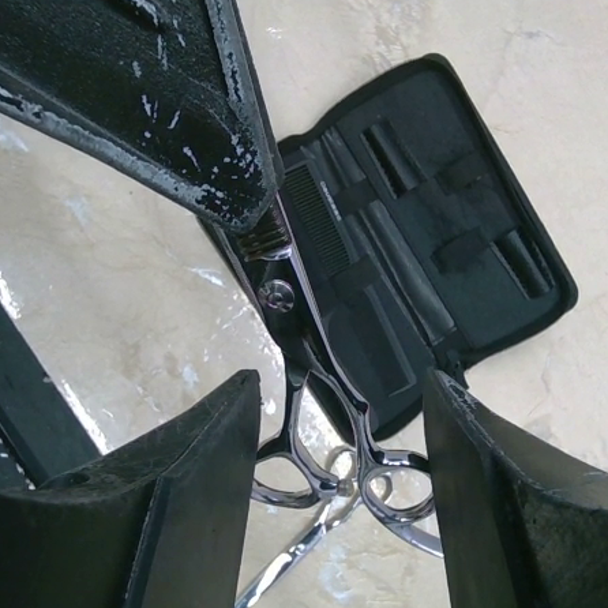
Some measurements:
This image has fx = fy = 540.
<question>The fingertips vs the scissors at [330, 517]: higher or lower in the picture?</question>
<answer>higher</answer>
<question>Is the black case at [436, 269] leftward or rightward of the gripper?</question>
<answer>right</answer>
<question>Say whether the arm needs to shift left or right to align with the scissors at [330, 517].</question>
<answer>left</answer>
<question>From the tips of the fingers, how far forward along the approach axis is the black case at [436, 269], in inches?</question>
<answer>8.1 inches</answer>
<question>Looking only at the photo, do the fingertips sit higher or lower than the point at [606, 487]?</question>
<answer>higher</answer>
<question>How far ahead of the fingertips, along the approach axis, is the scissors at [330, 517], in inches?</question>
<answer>2.2 inches</answer>
